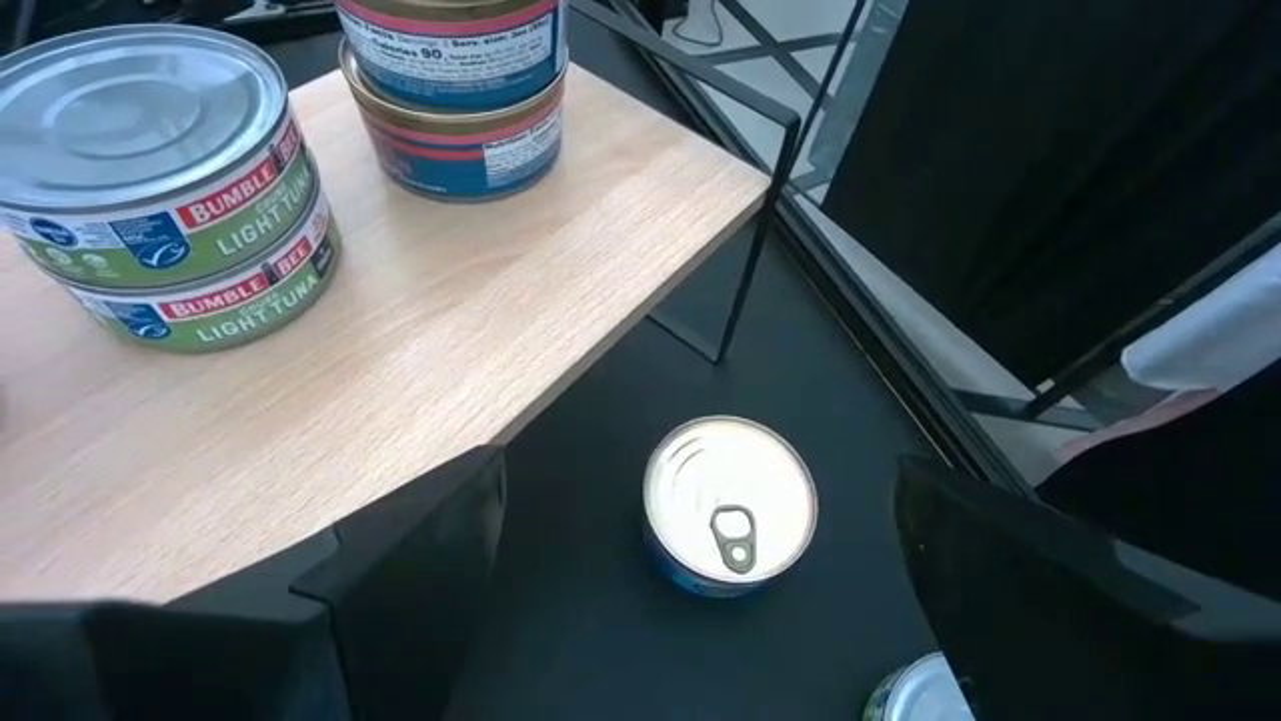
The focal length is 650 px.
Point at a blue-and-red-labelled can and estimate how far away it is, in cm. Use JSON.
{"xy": [461, 157], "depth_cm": 24.0}
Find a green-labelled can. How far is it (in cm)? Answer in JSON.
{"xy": [203, 317], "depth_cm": 19.8}
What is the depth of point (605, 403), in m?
0.387
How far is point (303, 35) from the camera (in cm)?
55.1
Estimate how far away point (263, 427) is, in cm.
19.9
